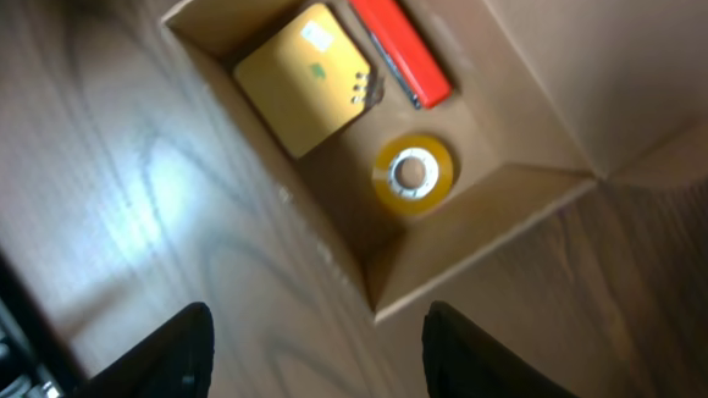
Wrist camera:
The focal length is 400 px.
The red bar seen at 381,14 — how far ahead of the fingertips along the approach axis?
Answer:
20.2 centimetres
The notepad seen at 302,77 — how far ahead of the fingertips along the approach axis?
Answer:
21.4 centimetres
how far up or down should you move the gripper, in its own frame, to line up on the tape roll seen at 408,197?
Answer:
5.1 centimetres down
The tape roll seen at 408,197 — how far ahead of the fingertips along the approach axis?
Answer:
18.0 centimetres
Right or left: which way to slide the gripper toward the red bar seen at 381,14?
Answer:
right
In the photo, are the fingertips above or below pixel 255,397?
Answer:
above
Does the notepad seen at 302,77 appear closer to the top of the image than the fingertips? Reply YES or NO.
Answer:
YES
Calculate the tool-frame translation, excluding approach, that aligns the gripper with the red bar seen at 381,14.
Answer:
4.2 centimetres right; 6.7 centimetres up
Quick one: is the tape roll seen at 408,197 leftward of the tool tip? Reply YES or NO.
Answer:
NO
